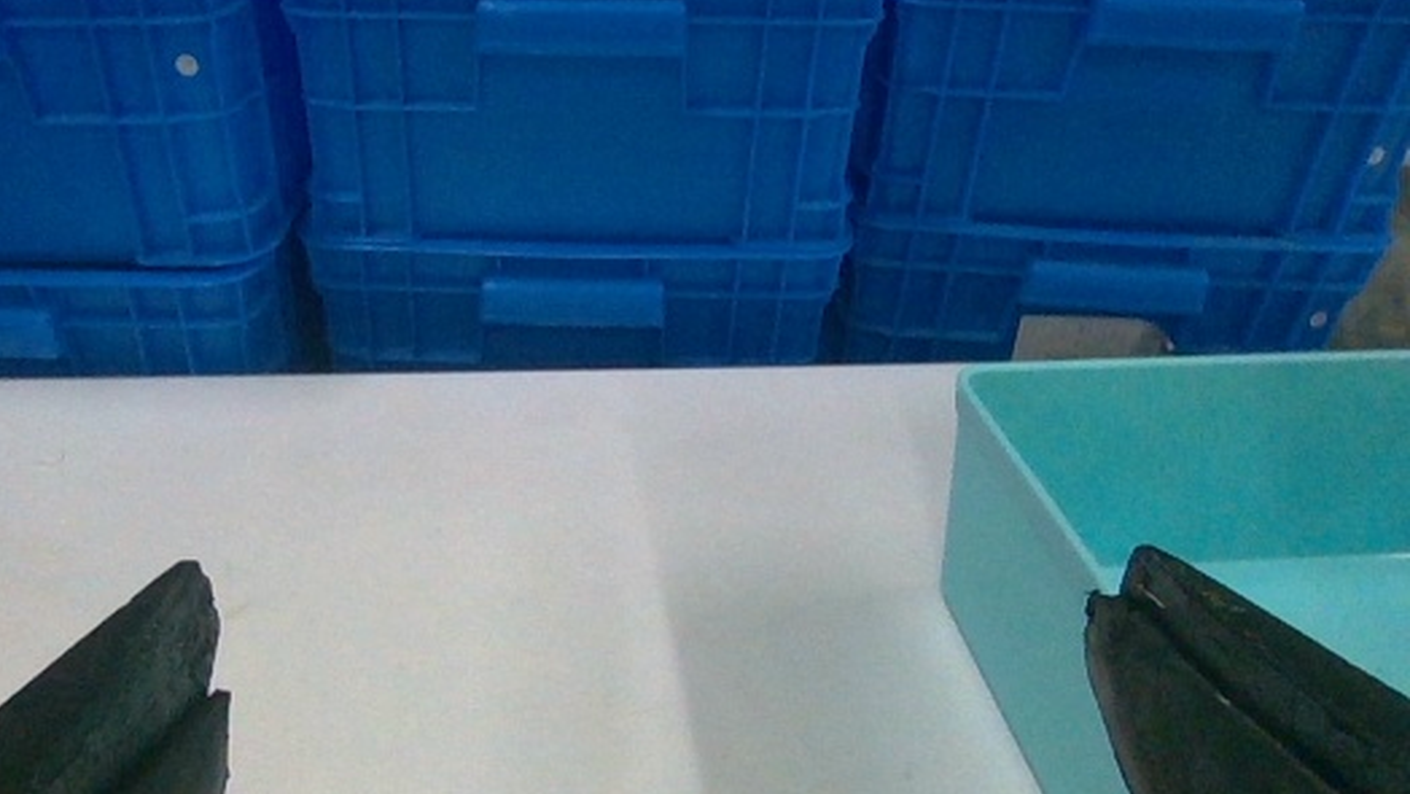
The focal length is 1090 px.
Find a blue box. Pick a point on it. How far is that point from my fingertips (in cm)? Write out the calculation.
Where the fingertips would meet: pixel (672, 580), depth ≈ 10.0 cm
Blue box: pixel (631, 90), depth ≈ 56.4 cm
Ahead = object depth - fingertip depth = 56.4 - 10.0 = 46.4 cm
Right of the fingertips ≈ 1.9 cm
Down from the fingertips ≈ -14.9 cm
Total distance = √(ahead² + right² + down²) = √(46.4² + 1.9² + (-14.9)²) = 48.8 cm
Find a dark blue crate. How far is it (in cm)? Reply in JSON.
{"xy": [1066, 87], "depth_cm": 59.8}
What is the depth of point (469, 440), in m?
0.540
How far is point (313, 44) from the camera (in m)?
0.555
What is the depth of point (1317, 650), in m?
0.084
